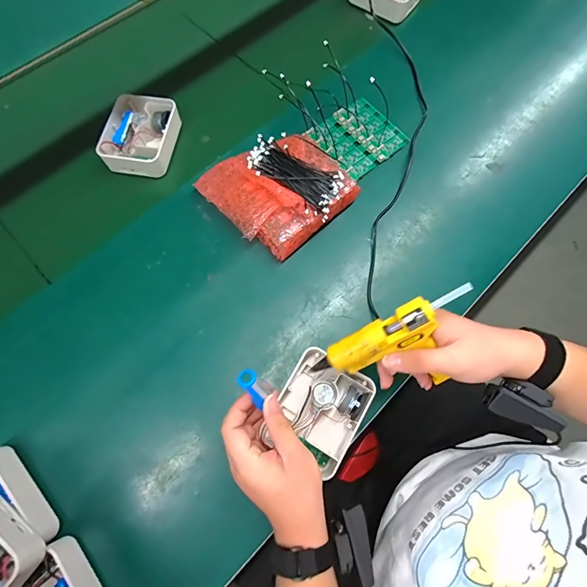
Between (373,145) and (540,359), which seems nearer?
(540,359)

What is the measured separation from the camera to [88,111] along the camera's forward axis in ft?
2.43

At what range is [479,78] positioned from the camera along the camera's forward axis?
0.62m

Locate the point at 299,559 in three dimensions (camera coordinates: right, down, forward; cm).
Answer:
(0.6, 25.5, 32.8)

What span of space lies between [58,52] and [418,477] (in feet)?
3.23

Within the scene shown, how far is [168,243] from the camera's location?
0.51m

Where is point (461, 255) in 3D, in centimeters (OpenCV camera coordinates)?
(25.7, -5.8, 52.3)

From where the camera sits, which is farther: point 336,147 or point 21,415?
point 336,147

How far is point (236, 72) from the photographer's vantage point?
0.58 meters

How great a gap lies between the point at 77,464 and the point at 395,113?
2.338ft

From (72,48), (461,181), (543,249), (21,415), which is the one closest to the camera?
(21,415)

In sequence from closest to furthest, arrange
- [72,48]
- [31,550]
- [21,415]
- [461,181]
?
[31,550] → [21,415] → [461,181] → [72,48]

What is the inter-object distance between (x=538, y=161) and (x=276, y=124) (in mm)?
448

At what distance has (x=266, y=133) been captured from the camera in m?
0.57

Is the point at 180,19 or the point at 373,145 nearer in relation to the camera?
the point at 373,145

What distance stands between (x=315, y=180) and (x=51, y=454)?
19.57 inches

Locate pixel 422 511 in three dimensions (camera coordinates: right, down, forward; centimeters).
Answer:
(15.0, 25.3, 39.8)

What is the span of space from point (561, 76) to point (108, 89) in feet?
2.94

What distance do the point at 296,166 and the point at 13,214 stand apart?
0.45 m

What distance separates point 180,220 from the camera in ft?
1.73

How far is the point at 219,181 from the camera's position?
52.0 centimetres

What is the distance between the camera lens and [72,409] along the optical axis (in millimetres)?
447

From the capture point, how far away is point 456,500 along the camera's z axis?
37.9 centimetres
